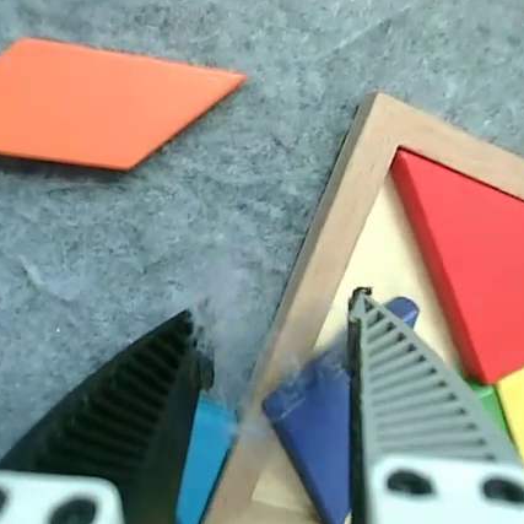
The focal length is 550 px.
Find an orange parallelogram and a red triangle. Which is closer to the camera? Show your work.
Orange parallelogram: at (76, 104), depth ≈ 12.1 cm
Red triangle: at (504, 258), depth ≈ 14.4 cm
Compare the depths: 12.1 < 14.4
Closer: orange parallelogram
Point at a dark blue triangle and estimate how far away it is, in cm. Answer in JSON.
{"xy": [320, 431], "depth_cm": 13.8}
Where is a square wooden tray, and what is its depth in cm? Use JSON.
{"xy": [327, 258], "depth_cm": 13.7}
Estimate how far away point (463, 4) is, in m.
0.144
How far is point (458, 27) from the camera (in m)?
0.144
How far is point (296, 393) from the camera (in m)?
0.137
